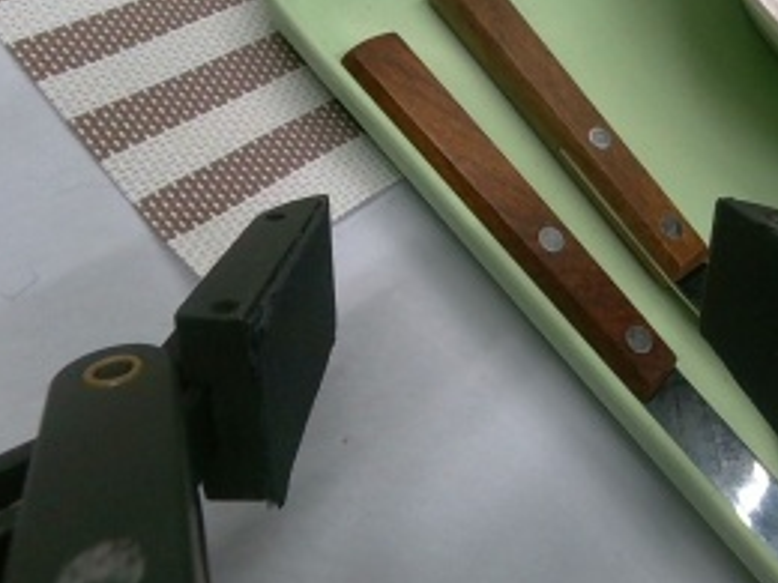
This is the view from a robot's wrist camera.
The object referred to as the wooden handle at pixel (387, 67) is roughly 0.10 meters long.
